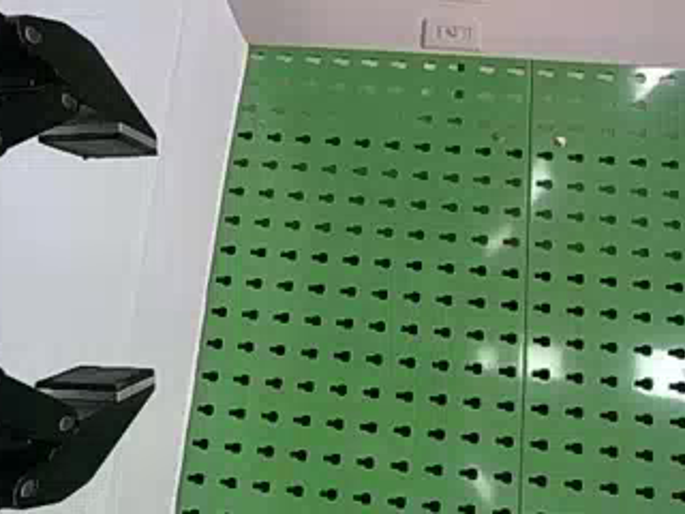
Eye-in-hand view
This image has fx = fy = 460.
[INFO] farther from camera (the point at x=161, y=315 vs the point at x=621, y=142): the point at x=621, y=142
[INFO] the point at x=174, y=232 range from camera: 60.9 centimeters
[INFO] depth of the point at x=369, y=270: 72.0 centimeters
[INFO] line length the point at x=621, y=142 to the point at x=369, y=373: 54.6 centimeters
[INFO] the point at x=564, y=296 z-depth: 69.4 centimeters
